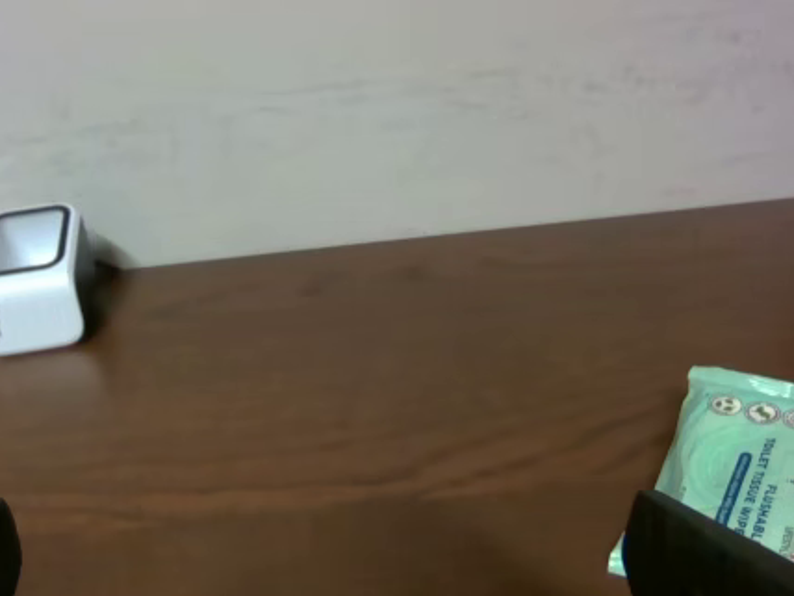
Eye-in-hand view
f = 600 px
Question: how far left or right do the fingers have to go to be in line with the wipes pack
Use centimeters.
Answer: Right 20.1 centimetres.

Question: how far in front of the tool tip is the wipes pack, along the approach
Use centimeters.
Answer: ~14.6 centimetres.

